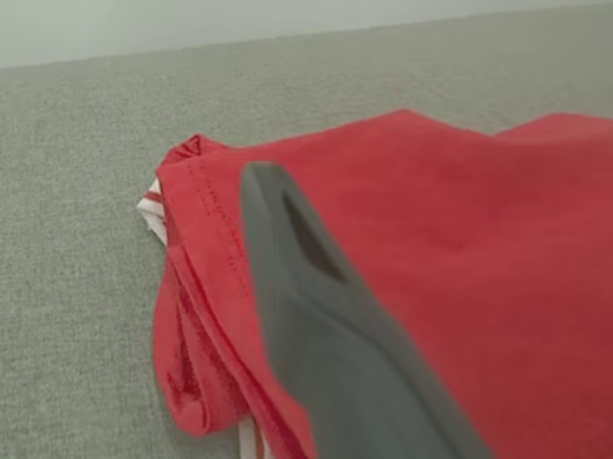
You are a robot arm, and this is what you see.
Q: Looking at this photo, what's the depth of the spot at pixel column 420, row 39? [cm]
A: 48.1 centimetres.
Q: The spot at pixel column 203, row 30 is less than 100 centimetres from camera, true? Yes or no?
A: Yes.
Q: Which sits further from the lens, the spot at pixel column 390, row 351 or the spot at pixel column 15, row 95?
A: The spot at pixel column 15, row 95.
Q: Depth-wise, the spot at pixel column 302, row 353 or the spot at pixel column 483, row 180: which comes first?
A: The spot at pixel column 302, row 353.
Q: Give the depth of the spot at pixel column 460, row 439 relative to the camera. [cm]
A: 7.9 centimetres.
